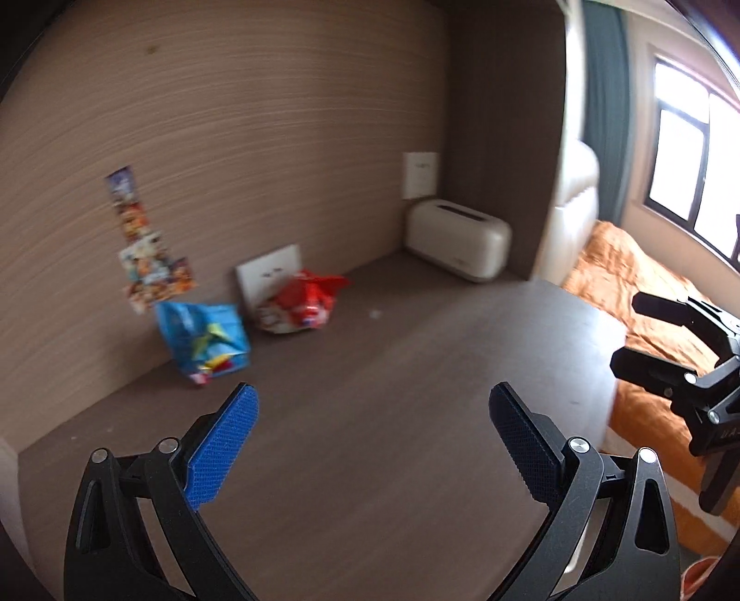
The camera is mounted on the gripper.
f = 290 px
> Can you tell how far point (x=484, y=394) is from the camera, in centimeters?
27.7 cm.
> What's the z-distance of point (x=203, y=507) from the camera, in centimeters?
It's 17.0 cm away.
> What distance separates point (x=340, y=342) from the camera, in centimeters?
Close to 33.8 cm.
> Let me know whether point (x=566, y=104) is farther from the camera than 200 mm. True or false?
True
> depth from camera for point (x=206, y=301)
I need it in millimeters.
Roughly 311 mm.
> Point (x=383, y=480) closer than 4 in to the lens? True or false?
False
